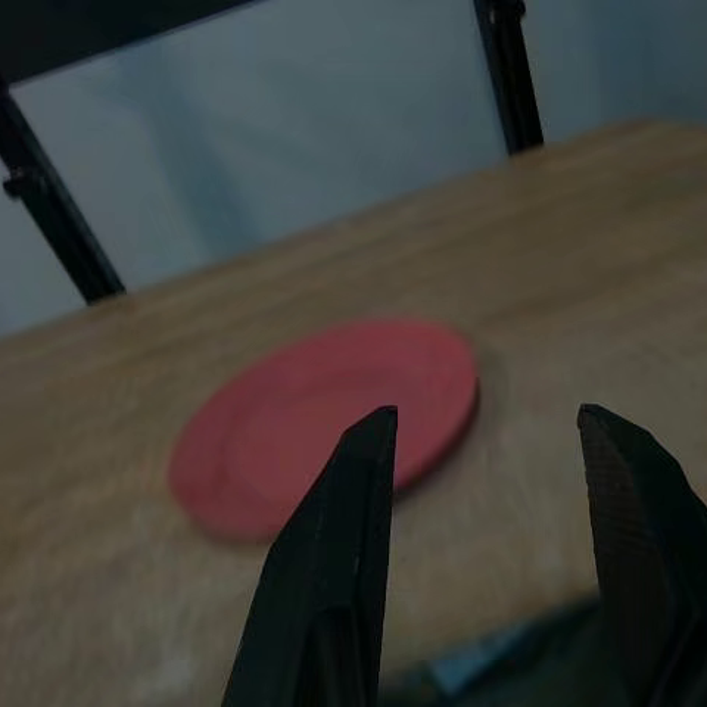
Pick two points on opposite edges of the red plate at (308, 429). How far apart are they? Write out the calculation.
Physical size: about 17.7 cm
Endpoints: (169, 483), (473, 367)
Size in the image = sqrt((473 - 169)^2 + (483 - 367)^2) = 325 px
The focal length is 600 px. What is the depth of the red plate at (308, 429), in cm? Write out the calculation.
Distance = focal length * physical size / size in the image = 600 * 17.7 / 325 = 32.7 cm
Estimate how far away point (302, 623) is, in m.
0.061
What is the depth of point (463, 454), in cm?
27.7
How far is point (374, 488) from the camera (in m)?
0.078
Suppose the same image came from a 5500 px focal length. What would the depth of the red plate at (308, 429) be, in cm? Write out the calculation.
Distance = focal length * physical size / size in the image = 5500 * 17.7 / 325 = 299.5 cm
